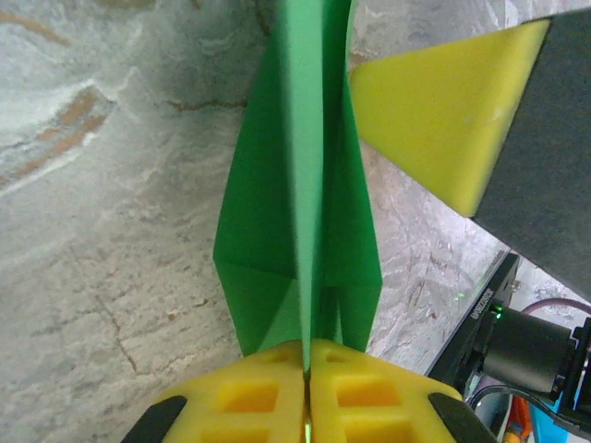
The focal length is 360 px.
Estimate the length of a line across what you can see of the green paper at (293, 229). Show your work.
Real size ≈ 7.2 cm
Edge pixels: (272, 35), (308, 366)
Size in the image = sqrt((308 - 272)^2 + (366 - 35)^2) = 333 px
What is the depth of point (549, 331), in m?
0.284
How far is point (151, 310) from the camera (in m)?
0.075
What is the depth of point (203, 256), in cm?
8.2
